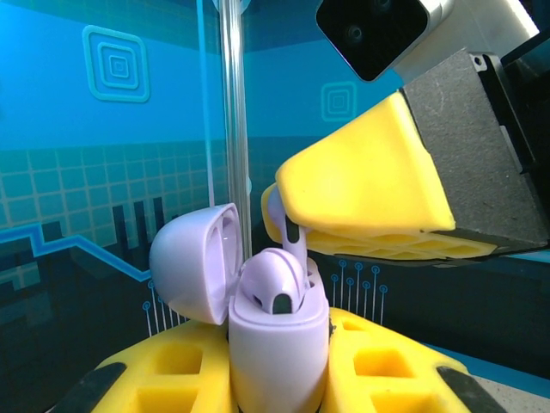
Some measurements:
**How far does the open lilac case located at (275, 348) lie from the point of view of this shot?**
56 mm

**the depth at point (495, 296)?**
585 mm

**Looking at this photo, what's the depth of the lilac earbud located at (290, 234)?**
82 mm

